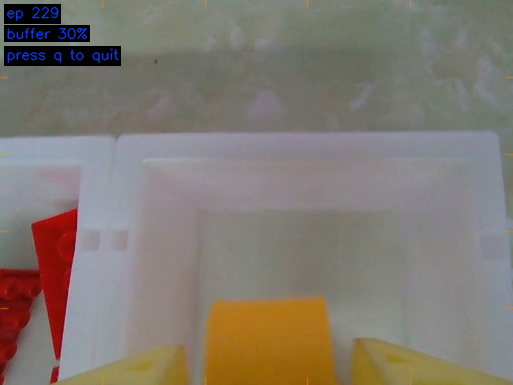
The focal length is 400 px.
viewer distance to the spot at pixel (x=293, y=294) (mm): 187
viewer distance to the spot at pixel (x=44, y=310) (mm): 200
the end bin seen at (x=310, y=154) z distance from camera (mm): 124
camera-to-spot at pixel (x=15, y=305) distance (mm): 188
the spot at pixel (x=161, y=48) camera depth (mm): 229
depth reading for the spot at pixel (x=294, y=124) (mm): 210
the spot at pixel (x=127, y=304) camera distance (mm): 119
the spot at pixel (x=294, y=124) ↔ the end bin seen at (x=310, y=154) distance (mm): 89
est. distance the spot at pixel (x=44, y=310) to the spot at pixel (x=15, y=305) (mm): 15
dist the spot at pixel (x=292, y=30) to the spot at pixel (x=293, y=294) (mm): 143
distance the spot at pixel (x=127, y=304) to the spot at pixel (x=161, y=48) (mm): 161
